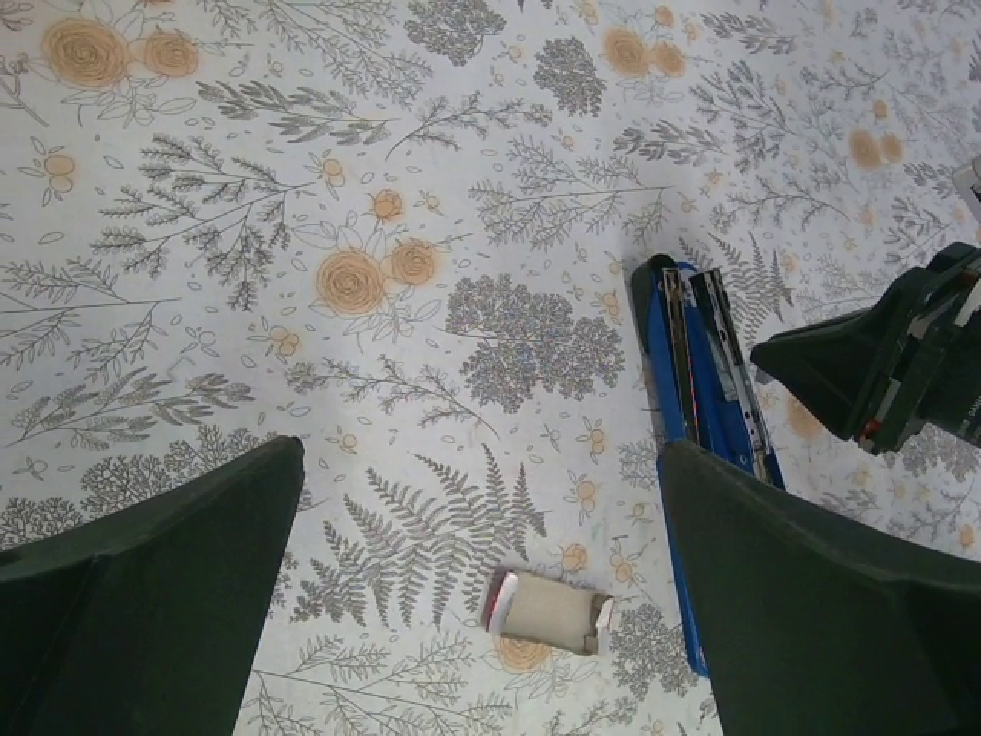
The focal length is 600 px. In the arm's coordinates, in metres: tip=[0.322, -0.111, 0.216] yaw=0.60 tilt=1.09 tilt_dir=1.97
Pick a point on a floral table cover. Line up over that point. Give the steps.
Floral table cover: at (353, 226)
Where the gripper would land: (349, 468)
Gap right in the picture ≈ -0.005 m
Gap up in the picture ≈ 0.144 m
Picture right, in the arm's axes = (cos(yaw), sin(yaw)) = (cos(0.60), sin(0.60)) = (0.825, 0.565)
Picture up, in the arm's axes = (-sin(yaw), cos(yaw)) = (-0.565, 0.825)
Move = gap right × picture right + gap up × picture up = -0.005 × (0.825, 0.565) + 0.144 × (-0.565, 0.825) = (-0.085, 0.116) m
Target = tip + move = (0.322, -0.111) + (-0.085, 0.116) = (0.237, 0.005) m
Distance to move = √((-0.085)² + 0.116²) = 0.144 m
Lined up before moving (within 0.02 m)? 0.144 ≥ 0.02, so no
